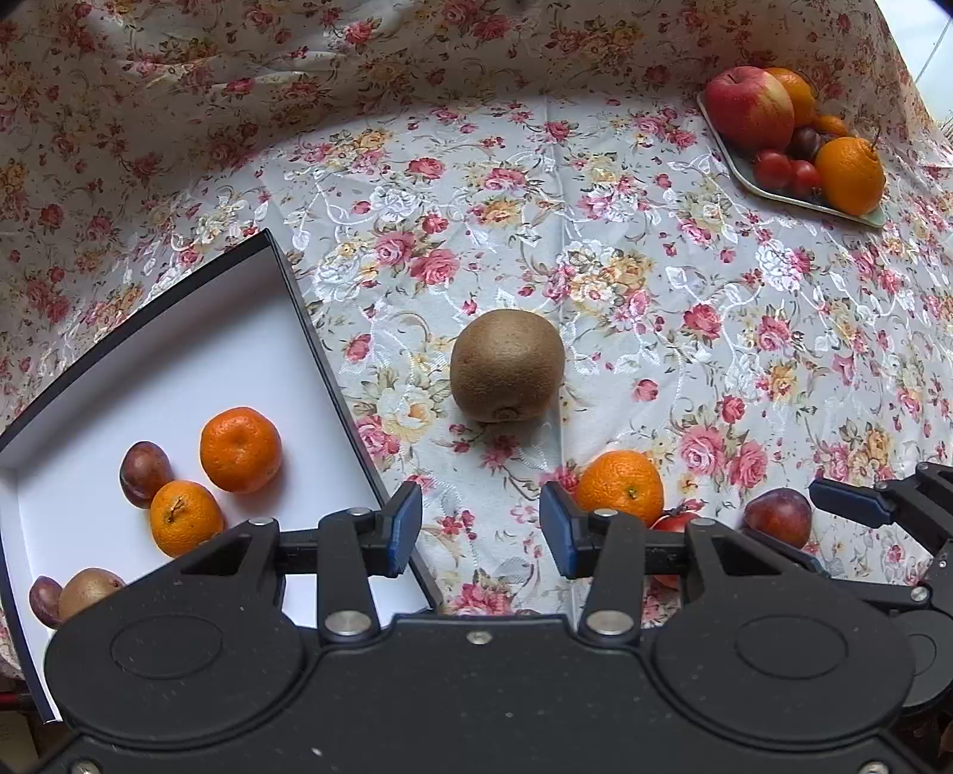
Q: Which 3D move takes the red tomato at (772, 168) to the small orange at (620, 479), stated as camera left/right, up/down and forward/back distances?
A: left by 16.3 cm, down by 20.7 cm, back by 7.3 cm
Q: How do I get the white tray at (230, 337) to the location of the flowery cloth at (441, 162)? Answer in camera directions: left/right, up/down, forward/back.
A: right by 12.4 cm, up by 12.8 cm, forward by 4.7 cm
Q: If the gripper fingers can only open to 3.8 cm, is the kiwi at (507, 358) narrow enough to fit between them? Write 1 for yes and 0 for no.
A: 0
Q: The red tomato at (772, 168) doesn't move. Which direction in the frame, up or down, does the kiwi have to travel to reach it?
A: up
Q: To bring the kiwi to the red tomato at (772, 168), is the motion to the right or to the left in the image?
A: right
